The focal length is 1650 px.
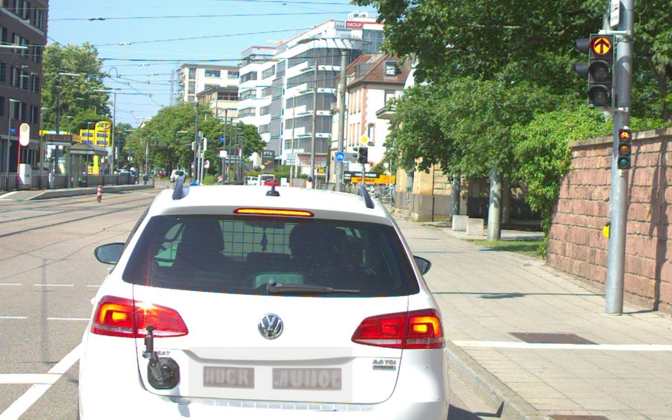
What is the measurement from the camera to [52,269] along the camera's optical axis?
937 inches

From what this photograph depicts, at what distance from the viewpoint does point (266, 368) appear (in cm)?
714

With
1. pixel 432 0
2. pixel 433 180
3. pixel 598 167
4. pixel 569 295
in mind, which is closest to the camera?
pixel 569 295

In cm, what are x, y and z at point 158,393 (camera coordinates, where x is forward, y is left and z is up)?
(716, 77, -79)

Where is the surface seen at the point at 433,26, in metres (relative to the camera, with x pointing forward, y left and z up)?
(31.91, -1.89, 3.51)

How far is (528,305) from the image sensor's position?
20317 millimetres

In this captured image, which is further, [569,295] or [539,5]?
[539,5]

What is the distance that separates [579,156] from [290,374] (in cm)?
1878

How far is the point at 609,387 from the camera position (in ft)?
38.1

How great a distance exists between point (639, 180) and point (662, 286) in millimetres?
1828

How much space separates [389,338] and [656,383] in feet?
17.6

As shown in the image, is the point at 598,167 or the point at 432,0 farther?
the point at 432,0

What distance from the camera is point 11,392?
10918 millimetres

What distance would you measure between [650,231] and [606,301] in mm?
1074

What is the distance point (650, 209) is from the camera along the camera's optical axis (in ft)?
67.7

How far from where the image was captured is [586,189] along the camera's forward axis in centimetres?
2526

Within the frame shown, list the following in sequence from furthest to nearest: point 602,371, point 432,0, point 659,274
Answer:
1. point 432,0
2. point 659,274
3. point 602,371

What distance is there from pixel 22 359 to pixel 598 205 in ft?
43.6

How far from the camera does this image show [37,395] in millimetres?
10753

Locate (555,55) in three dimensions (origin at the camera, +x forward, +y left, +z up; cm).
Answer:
(3730, -493, 346)

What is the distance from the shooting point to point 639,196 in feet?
61.8

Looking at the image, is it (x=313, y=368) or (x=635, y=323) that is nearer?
(x=313, y=368)

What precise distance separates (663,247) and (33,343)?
8924mm
